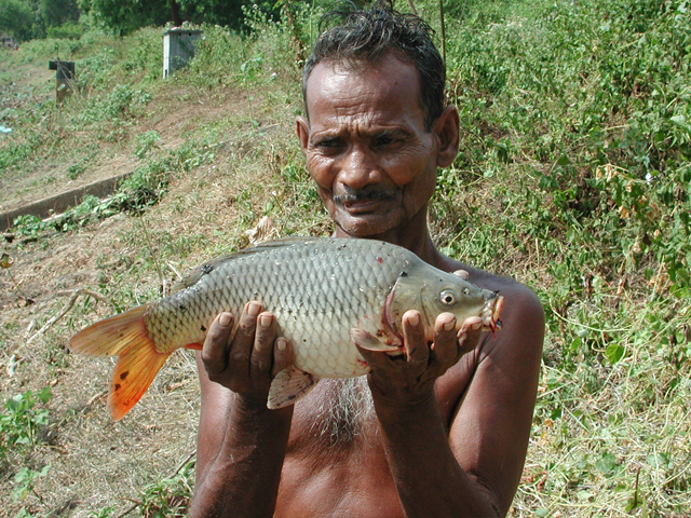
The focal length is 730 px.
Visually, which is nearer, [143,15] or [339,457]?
[339,457]

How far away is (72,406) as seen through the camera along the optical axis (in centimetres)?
528

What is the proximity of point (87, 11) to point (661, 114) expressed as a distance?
3726 centimetres

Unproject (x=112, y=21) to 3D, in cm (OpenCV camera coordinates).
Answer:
(-903, -924, 2848)

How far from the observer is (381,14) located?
2290 millimetres

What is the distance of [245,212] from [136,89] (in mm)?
10480

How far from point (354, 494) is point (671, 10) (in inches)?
202

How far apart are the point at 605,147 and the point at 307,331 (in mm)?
3722

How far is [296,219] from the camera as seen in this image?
6.06 m

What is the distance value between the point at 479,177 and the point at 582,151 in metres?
0.81

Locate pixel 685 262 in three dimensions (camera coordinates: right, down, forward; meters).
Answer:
(1.81, 0.02, 3.90)

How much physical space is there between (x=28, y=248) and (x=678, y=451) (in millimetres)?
7508

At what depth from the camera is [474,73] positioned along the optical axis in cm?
649

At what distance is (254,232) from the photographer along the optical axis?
610 centimetres

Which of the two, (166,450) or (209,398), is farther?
(166,450)

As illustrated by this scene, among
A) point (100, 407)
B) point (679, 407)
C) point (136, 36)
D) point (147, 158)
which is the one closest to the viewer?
point (679, 407)

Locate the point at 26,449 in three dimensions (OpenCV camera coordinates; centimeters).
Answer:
(-216, 129, 496)

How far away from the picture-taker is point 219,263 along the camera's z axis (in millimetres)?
1852

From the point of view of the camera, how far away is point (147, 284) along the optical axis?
6302mm

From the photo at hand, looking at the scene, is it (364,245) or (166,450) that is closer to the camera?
(364,245)

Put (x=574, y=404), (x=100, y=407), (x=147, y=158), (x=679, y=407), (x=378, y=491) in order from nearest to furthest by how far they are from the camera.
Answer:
(x=378, y=491) → (x=679, y=407) → (x=574, y=404) → (x=100, y=407) → (x=147, y=158)

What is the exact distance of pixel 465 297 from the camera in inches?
64.1

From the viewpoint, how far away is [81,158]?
12.4 meters
